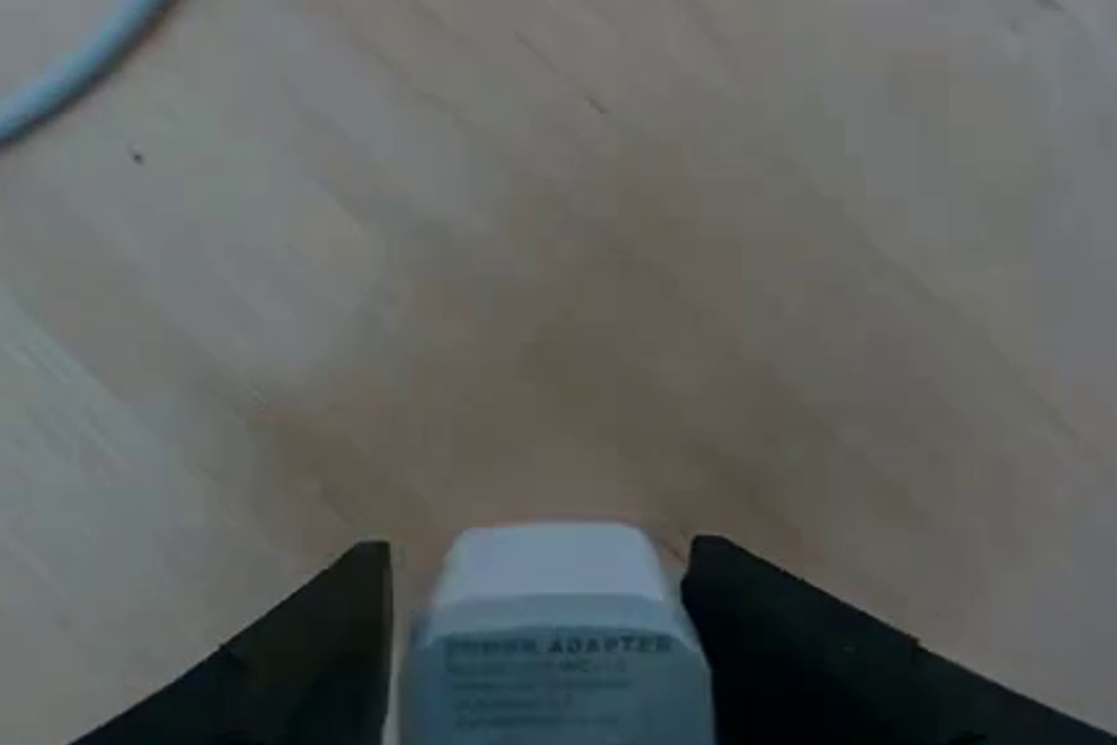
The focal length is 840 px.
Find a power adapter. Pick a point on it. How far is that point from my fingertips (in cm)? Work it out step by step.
Where the fingertips would meet: at (538, 556), depth ≈ 10.9 cm
Power adapter: at (559, 686), depth ≈ 8.0 cm
Ahead = object depth - fingertip depth = 8.0 - 10.9 = -2.9 cm
Right of the fingertips ≈ -0.1 cm
Down from the fingertips ≈ 0.8 cm
Straight-line distance = √(ahead² + right² + down²) = √((-2.9)² + (-0.1)² + 0.8²) = 3.0 cm
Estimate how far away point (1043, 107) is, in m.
0.102
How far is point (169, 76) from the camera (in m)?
0.114
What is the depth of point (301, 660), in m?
0.068
